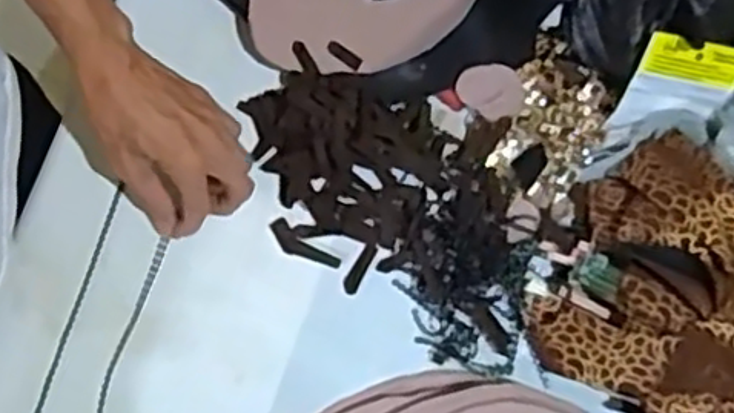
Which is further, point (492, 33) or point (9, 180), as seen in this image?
point (492, 33)

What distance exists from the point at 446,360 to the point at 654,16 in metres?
0.29

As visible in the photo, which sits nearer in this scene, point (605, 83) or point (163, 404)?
point (163, 404)

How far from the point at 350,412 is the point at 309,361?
44 millimetres

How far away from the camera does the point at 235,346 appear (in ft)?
2.14

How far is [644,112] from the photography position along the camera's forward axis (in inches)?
26.75

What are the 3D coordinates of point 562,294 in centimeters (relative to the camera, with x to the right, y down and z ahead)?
(13.3, 5.9, 67.7)

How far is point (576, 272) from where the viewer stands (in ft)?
2.23

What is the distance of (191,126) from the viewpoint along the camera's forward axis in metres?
0.58

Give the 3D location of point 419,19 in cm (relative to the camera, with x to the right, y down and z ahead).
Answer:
(4.0, -14.6, 69.6)

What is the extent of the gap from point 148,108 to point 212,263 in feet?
0.48

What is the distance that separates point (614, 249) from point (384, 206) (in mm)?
160

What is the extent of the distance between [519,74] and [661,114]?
99 mm

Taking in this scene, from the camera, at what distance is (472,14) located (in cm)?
70.2

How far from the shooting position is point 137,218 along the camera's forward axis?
65.1 cm

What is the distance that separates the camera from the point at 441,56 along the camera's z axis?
0.70 m

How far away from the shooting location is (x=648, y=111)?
68.0 cm

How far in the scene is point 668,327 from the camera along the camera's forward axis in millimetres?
642

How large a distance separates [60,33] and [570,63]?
15.28 inches

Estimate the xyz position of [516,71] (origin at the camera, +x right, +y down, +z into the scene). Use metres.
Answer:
(0.110, -0.104, 0.695)
